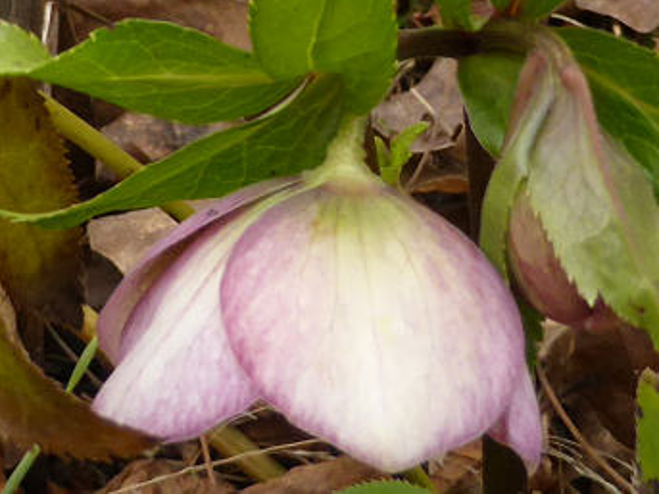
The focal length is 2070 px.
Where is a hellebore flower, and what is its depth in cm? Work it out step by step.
Pixel: (321, 323)
Opposite edges: (110, 300), (521, 343)
Size in the image = sqrt((521 - 110)^2 + (343 - 300)^2) = 413 px
Physical size ≈ 5.6 cm
Distance = focal length * physical size / size in the image = 2070 * 5.6 / 413 = 28.1 cm
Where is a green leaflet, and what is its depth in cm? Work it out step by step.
Pixel: (223, 158)
Opposite edges: (12, 220), (342, 112)
Size in the image = sqrt((342 - 12)^2 + (220 - 112)^2) = 347 px
Physical size ≈ 5.3 cm
Distance = focal length * physical size / size in the image = 2070 * 5.3 / 347 = 31.6 cm
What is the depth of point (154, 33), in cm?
29.6
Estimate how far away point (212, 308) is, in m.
0.288
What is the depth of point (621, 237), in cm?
29.0
